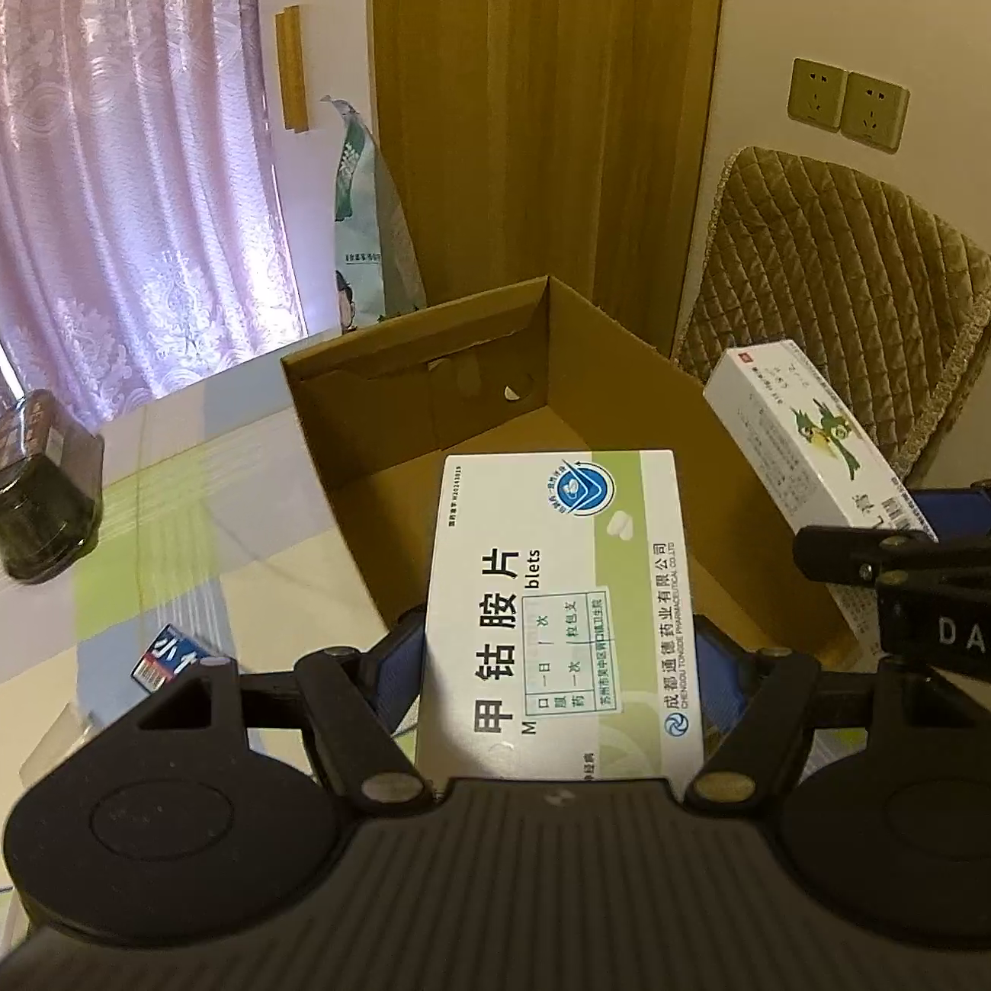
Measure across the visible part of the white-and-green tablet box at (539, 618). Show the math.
Physical size ≈ 6.8 cm
Opposite edges: (427, 615), (692, 624)
Size in pixels = √((692 - 427)² + (624 - 615)²) = 265 px
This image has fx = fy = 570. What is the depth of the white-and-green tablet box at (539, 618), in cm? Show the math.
Distance = focal length × physical size / size in pixels = 570 × 6.8 / 265 = 14.6 cm
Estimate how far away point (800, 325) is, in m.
0.679
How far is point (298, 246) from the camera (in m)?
1.120
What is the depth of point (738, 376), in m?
0.199
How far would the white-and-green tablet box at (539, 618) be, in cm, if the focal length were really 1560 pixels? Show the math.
Distance = focal length × physical size / size in pixels = 1560 × 6.8 / 265 = 40.0 cm
